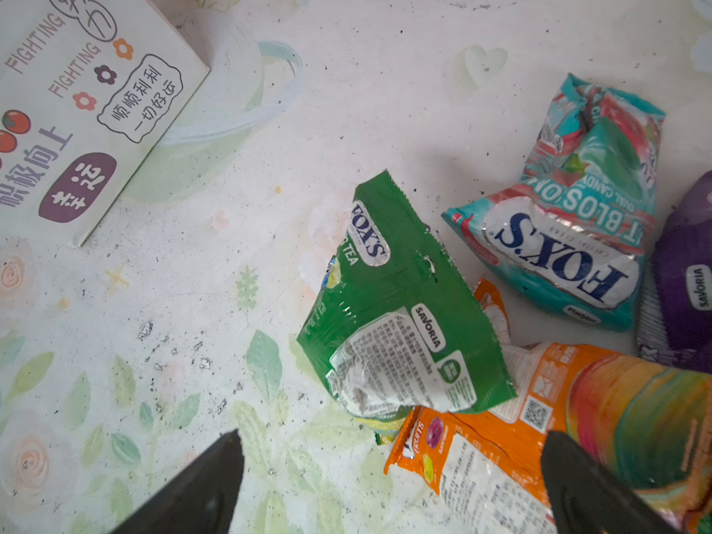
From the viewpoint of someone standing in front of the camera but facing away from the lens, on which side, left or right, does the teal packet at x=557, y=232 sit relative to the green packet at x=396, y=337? Right.
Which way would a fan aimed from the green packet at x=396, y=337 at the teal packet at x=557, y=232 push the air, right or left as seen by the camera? Right.
